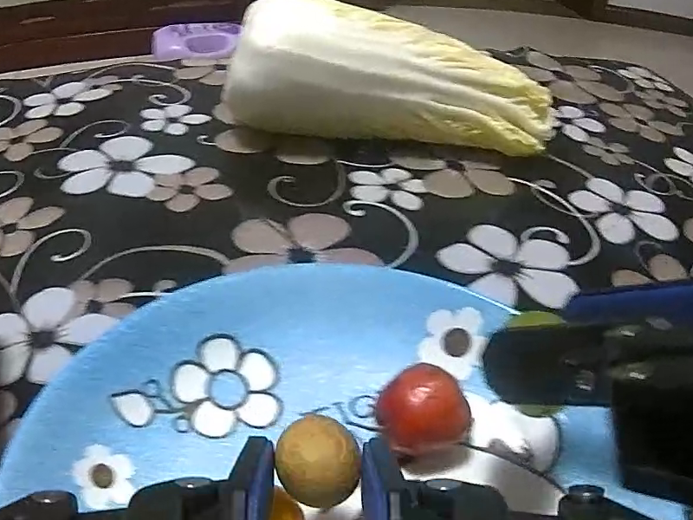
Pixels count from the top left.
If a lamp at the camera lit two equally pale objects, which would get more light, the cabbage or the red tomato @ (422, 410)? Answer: the red tomato
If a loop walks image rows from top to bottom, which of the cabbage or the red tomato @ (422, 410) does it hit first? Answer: the cabbage
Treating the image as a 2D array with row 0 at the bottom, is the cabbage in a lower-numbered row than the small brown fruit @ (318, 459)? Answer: no
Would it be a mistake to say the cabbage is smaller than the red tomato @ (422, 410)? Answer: yes
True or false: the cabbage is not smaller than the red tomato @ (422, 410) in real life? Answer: true
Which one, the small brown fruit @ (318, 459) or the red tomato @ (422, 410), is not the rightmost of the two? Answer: the small brown fruit
